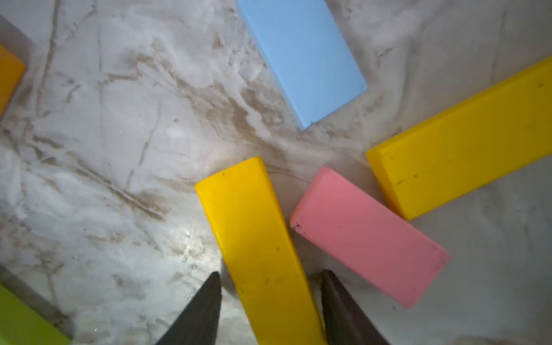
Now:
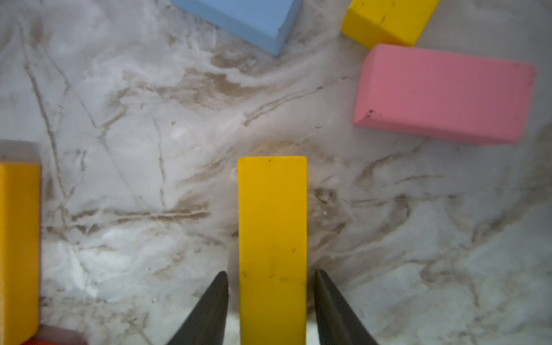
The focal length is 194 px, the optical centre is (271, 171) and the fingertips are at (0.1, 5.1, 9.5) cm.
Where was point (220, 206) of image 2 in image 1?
[177, 221]
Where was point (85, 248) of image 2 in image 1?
[33, 172]
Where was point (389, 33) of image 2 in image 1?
[397, 196]
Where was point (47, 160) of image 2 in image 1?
[36, 67]
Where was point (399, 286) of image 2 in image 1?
out of view
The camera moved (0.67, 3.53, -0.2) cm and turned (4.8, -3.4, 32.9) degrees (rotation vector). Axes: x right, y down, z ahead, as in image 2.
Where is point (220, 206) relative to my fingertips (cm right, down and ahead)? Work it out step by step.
Match in image 1: (177, 221)
Lens distortion: small
With the camera's turn undone = (177, 221) rotated by (-4.8, 3.4, -32.9) degrees = (234, 278)
Shift in y = 278 - 206 = 72 px
Pixels from centre = 278 - 171 = 107 px
Depth = (focal length * move down - pixels from centre * move ahead) / shift = (194 * 3.53 - 107 * (-0.2)) / 72 = (684.82 - (-21.4)) / 72 = 706.22 / 72 = 9.8 cm
Right of the camera = (x - centre x) * depth / focal length = (220 - 271) * 9.8 / 194 = -2.6 cm
Down from the camera = (y - centre y) * depth / focal length = (206 - 171) * 9.8 / 194 = 1.8 cm
From the fingertips = (right, down, depth) - fingertips = (-2.6, 1.8, 9.8) - (0.1, 5.1, 9.5) = (-2.7, -3.3, 0.3) cm
If I closed now, would that point be between the fingertips? no
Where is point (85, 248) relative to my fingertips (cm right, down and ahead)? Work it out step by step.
Match in image 1: (33, 172)
Lens distortion: small, but non-square pixels can throw off triangulation
Depth by eye ~ 10.7 cm
Right of the camera ~ -10.3 cm
Down from the camera ~ 4.0 cm
From the fingertips = (right, down, depth) - fingertips = (-10.3, 4.0, 10.7) - (0.1, 5.1, 9.5) = (-10.4, -1.1, 1.2) cm
If I closed now, would that point be between the fingertips? no
